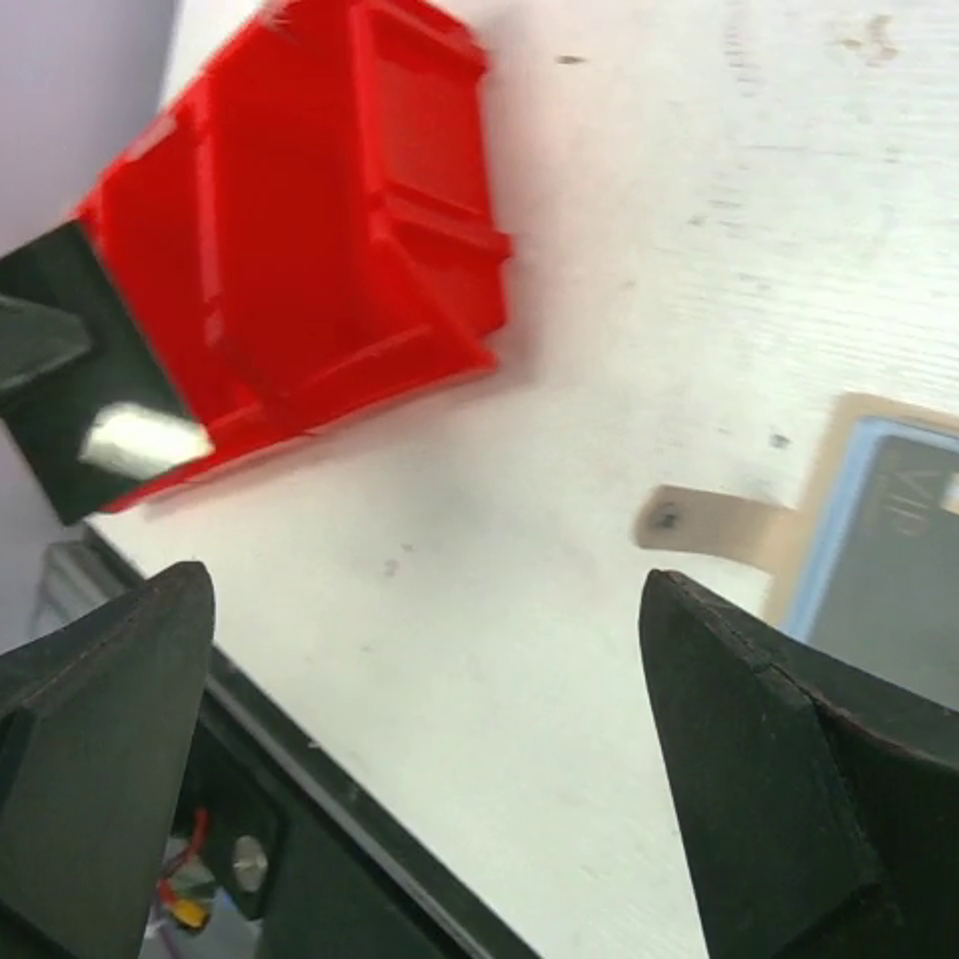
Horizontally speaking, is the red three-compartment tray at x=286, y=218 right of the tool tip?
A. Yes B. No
B
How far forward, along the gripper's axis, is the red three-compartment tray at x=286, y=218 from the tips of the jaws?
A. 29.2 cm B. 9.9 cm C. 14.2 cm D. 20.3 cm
A
